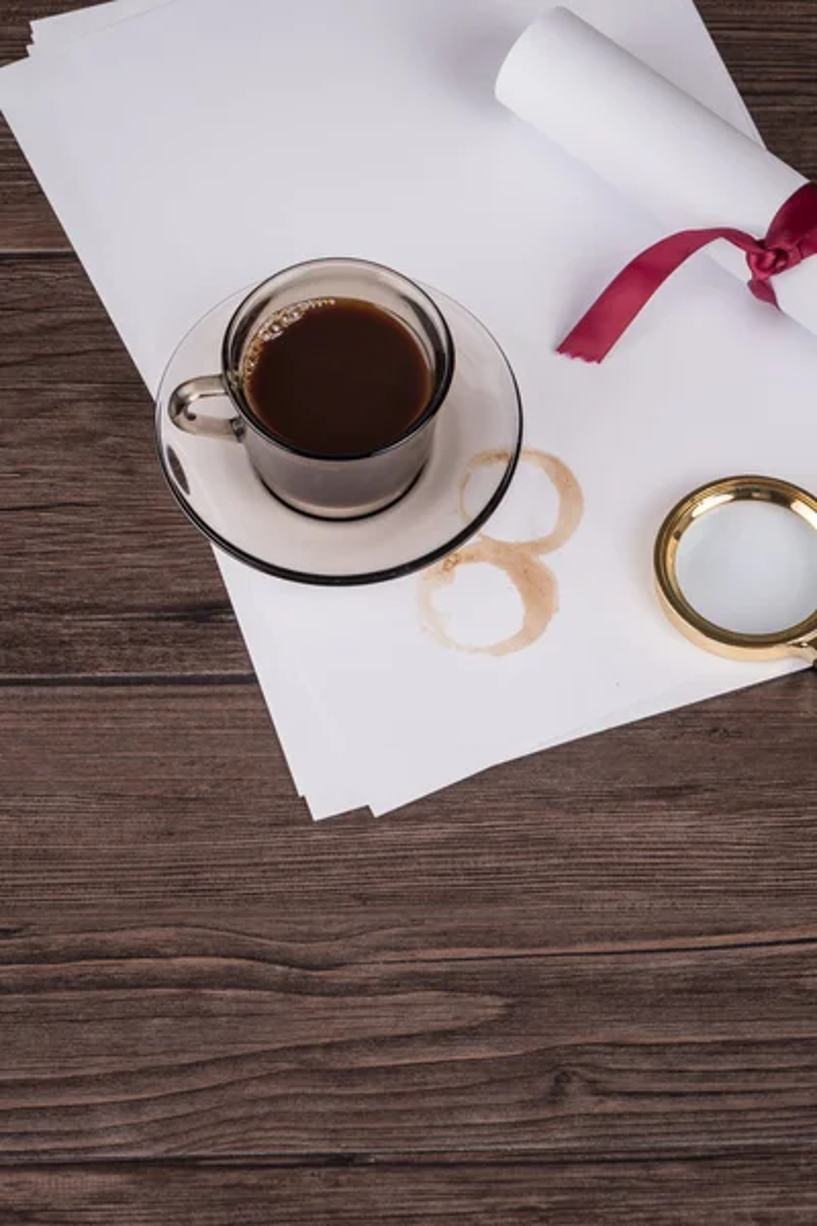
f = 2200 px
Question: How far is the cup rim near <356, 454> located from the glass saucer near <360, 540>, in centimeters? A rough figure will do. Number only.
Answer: 4

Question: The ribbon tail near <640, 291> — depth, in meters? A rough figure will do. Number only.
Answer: 0.83

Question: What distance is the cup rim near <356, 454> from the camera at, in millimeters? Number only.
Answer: 756

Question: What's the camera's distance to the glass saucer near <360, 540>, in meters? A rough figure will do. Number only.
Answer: 0.78

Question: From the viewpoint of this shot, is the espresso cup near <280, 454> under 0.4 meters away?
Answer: no

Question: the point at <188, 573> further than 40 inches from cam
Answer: no

